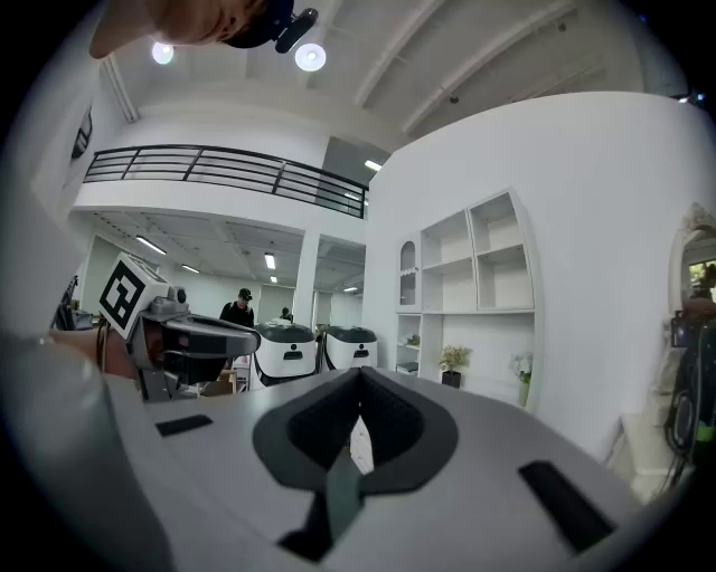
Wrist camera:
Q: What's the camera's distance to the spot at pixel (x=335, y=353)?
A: 1.57 m
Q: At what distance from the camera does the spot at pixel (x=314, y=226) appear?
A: 2.33 m
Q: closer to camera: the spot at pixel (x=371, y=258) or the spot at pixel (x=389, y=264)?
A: the spot at pixel (x=389, y=264)
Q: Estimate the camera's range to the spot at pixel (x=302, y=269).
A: 2.19 m
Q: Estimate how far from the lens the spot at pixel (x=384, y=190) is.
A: 2.37 m
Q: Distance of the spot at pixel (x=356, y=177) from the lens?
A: 3.66 m
